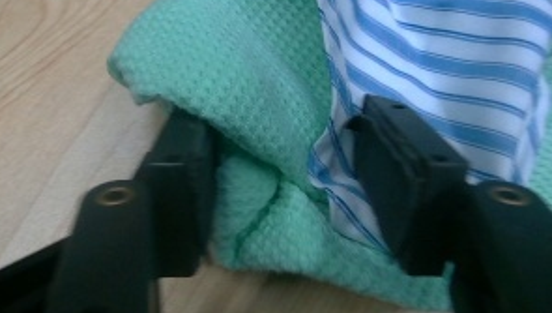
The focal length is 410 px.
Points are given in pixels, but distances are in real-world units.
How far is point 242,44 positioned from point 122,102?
0.147ft

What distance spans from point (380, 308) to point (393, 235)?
3.1 centimetres

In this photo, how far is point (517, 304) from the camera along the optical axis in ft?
0.174

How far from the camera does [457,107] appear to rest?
0.102 meters

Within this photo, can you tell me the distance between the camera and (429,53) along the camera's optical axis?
0.107 m

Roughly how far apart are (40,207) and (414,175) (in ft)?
0.301

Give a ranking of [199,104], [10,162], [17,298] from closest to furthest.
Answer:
[17,298] < [199,104] < [10,162]

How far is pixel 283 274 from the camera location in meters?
0.103

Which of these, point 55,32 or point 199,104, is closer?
point 199,104

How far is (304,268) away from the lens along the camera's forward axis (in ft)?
0.287

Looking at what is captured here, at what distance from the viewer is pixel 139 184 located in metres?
0.070

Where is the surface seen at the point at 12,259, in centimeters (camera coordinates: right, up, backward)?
(-6.6, -2.6, -9.9)

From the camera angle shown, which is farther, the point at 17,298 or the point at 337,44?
the point at 337,44

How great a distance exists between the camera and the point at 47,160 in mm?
108

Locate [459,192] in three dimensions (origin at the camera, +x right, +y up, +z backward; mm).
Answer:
(31, -6, -71)

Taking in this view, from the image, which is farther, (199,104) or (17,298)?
(199,104)

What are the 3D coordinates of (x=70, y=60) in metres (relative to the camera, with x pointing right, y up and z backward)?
(-0.062, 0.029, -0.118)

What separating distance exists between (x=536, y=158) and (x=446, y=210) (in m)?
0.049

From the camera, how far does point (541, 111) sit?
106 millimetres

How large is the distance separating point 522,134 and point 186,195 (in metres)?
0.080

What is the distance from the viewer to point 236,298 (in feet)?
0.328

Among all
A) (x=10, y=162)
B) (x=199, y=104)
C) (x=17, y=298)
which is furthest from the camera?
(x=10, y=162)

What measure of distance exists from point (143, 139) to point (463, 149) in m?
0.083
